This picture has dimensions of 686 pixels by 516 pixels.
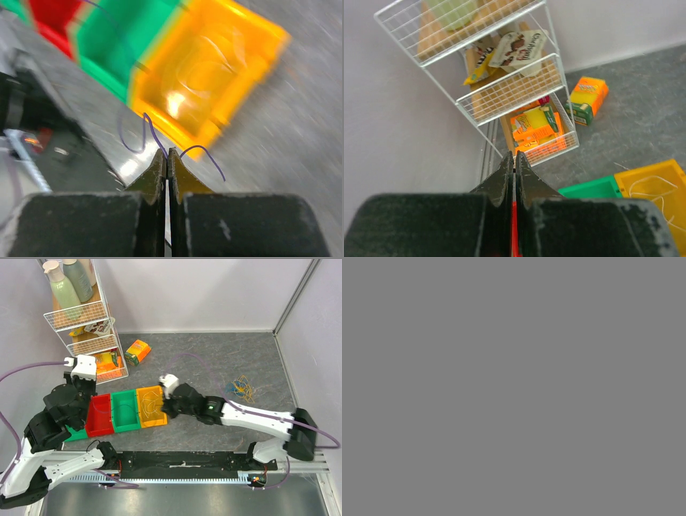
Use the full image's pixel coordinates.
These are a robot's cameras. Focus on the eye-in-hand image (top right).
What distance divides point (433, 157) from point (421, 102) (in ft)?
0.455

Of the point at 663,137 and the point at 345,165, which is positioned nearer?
the point at 345,165

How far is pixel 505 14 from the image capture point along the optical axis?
11.11 inches

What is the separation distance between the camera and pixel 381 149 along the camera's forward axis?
398mm

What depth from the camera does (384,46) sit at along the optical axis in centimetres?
44.5

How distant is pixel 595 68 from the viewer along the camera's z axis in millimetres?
723

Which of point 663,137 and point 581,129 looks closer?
point 663,137

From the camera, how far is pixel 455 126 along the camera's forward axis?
0.633 m

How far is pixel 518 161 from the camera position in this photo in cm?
11.9

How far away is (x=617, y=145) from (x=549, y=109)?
7.86 inches

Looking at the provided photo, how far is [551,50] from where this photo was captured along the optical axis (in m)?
0.726

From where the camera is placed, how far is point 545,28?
0.663 metres

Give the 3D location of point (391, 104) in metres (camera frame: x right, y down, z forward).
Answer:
(-0.266, -0.051, 0.436)

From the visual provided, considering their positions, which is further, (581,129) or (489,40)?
(581,129)

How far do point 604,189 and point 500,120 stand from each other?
1.340 ft

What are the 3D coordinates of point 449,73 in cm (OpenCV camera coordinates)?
(-21.6, -17.2, 65.1)

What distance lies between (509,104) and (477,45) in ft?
0.689
